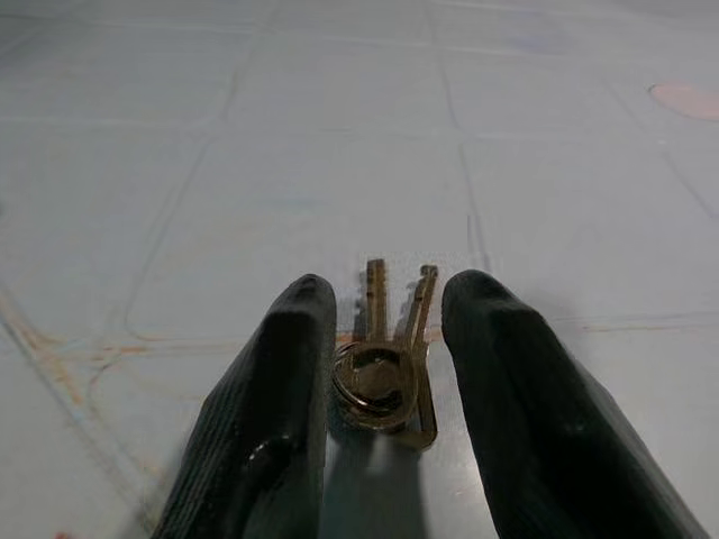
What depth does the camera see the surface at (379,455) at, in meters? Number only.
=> 0.104
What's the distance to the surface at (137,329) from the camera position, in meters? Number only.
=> 0.120
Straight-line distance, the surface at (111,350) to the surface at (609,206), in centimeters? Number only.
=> 18.5
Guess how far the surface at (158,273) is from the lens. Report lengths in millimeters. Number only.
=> 132
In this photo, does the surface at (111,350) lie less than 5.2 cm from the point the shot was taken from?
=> No.
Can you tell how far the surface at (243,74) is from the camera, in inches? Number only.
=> 8.7
